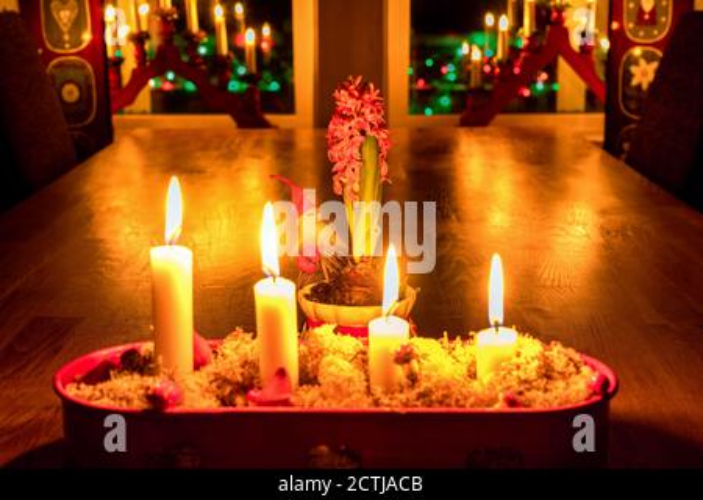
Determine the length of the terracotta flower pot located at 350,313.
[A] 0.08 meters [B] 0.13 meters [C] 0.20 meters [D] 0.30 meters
A
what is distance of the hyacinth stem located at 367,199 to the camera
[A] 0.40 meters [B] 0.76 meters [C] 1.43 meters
C
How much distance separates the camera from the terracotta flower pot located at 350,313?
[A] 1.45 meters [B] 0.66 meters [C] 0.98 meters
A
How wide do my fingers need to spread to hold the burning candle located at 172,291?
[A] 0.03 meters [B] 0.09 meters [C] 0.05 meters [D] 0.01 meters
A
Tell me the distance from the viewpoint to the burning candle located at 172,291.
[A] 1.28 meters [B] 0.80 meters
A
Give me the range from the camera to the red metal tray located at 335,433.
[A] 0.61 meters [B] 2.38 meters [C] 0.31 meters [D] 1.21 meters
D
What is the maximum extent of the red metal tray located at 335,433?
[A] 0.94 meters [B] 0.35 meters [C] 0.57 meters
B
